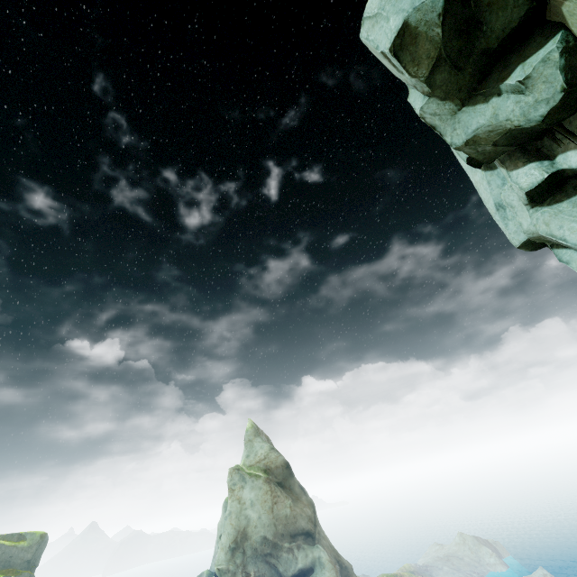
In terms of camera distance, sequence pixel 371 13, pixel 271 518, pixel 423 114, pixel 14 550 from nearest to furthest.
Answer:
pixel 371 13 → pixel 423 114 → pixel 271 518 → pixel 14 550

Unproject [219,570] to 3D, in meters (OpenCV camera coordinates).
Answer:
(-7.87, 32.17, 32.94)

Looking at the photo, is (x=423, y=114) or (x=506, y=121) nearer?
(x=506, y=121)

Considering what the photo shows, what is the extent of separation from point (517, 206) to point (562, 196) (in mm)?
953

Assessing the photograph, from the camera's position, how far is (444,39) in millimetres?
5234

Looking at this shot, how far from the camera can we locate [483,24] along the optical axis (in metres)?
5.04

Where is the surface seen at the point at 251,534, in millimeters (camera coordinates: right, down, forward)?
(-4434, 29831, 35031)

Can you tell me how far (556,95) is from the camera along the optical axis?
187 inches

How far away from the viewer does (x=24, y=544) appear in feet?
144

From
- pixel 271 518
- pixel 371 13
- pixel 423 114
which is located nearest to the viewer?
pixel 371 13

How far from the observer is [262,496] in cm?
3784

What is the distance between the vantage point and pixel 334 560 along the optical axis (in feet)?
113

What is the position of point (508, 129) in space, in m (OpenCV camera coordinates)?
(4.27, -3.10, 5.61)

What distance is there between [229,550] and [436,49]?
154 feet

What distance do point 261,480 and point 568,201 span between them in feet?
146

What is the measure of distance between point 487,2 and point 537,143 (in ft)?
9.26

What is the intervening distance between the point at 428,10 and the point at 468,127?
2.25 meters

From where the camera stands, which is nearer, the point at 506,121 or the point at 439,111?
the point at 506,121

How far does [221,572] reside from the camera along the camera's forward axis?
3284 centimetres

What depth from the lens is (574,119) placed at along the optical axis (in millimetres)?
5184

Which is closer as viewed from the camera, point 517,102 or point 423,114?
point 517,102

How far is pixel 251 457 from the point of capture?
42500mm

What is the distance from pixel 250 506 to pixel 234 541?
3.74 meters
